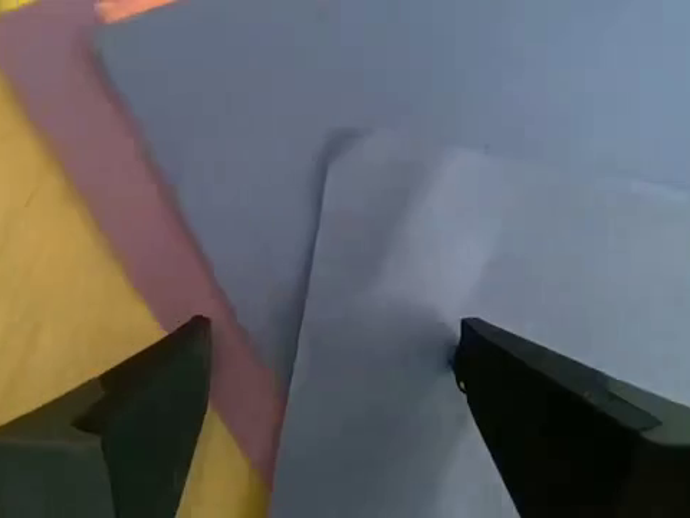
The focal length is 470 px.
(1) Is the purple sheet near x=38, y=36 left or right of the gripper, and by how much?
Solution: 84 mm to the left
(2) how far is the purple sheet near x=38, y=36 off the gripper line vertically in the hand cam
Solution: 69 mm up
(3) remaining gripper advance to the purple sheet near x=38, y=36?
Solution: Approx. 48 mm
